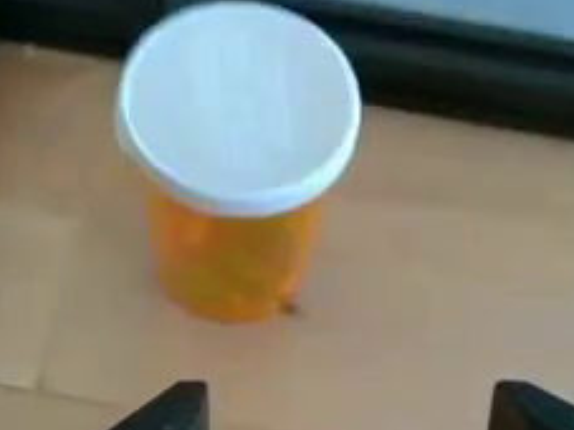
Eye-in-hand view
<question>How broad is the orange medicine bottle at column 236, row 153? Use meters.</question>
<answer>I'd say 0.039 meters.</answer>
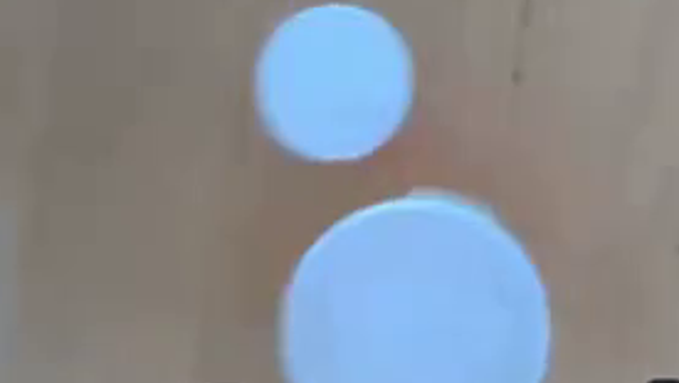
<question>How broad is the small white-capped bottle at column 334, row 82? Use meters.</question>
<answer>I'd say 0.027 meters.</answer>
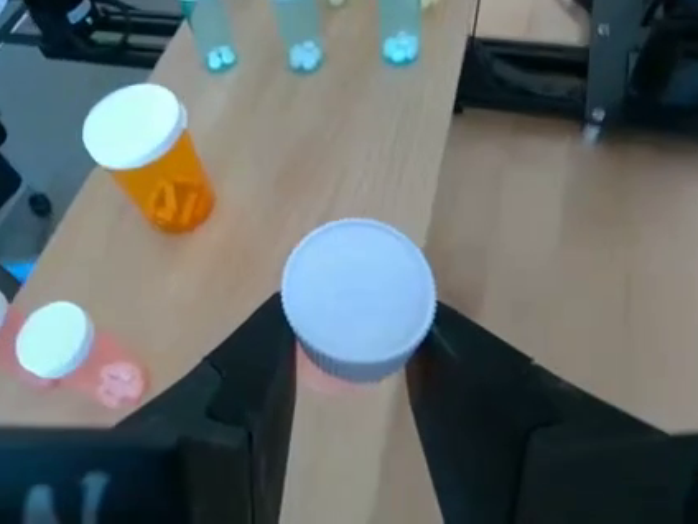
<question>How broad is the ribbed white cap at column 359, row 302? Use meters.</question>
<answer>I'd say 0.024 meters.</answer>
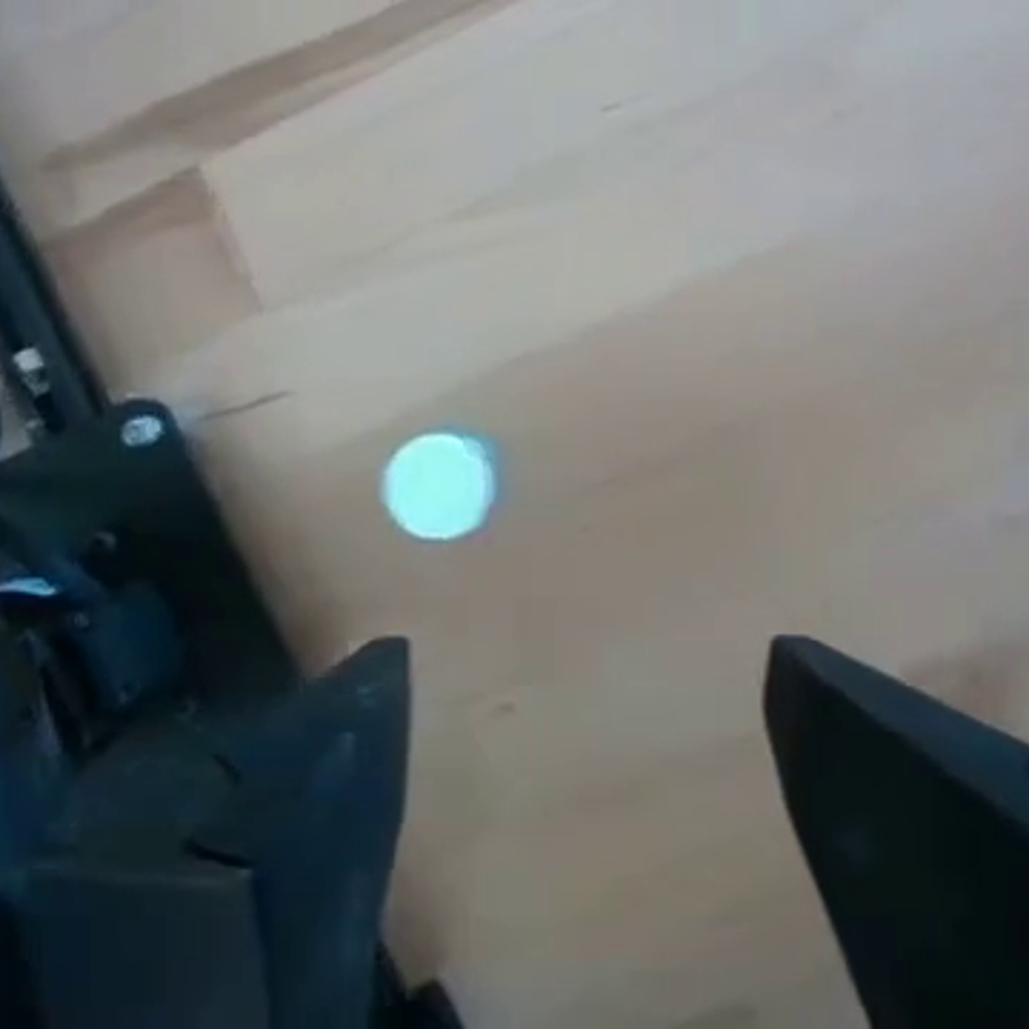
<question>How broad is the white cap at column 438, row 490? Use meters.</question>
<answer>I'd say 0.030 meters.</answer>
